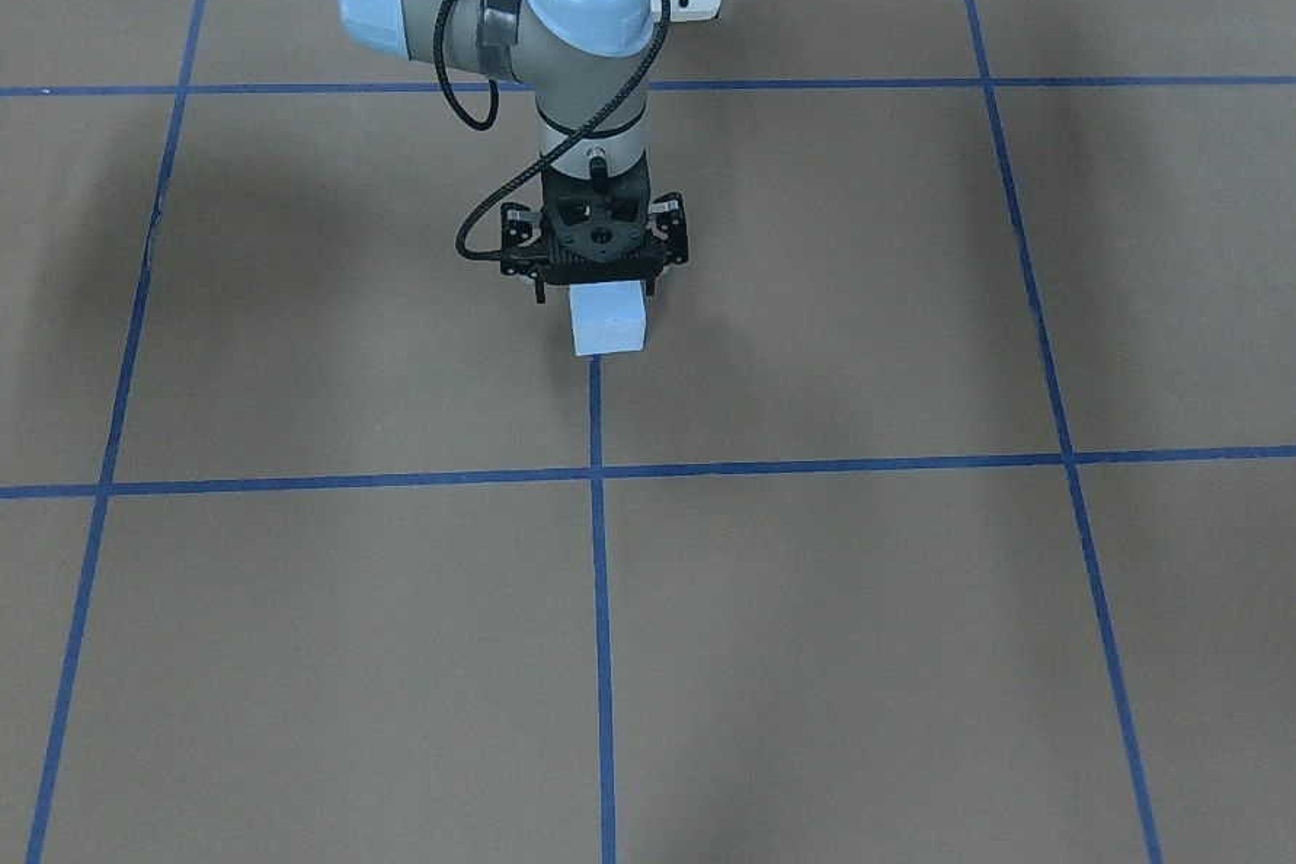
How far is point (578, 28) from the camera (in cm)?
58.8
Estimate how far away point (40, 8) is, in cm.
100.5
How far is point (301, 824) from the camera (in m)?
0.717
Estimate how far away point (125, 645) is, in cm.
76.0
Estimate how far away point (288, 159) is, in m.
0.944
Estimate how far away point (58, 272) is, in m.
0.886
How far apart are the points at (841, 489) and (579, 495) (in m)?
0.218
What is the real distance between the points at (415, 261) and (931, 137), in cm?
51.2
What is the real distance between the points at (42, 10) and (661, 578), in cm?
83.3
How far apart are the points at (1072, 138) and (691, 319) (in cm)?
43.9
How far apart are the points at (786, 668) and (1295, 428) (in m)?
0.504
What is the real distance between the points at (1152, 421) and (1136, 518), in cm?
9.3
